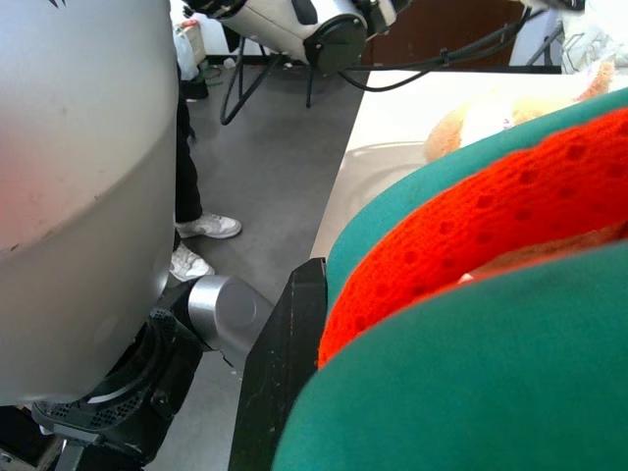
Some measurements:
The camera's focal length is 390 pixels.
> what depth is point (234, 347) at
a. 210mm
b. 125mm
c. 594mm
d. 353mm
d
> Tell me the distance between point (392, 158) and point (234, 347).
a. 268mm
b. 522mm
a
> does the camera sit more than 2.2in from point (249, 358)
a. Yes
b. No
a
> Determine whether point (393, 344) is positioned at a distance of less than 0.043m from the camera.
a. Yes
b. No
b
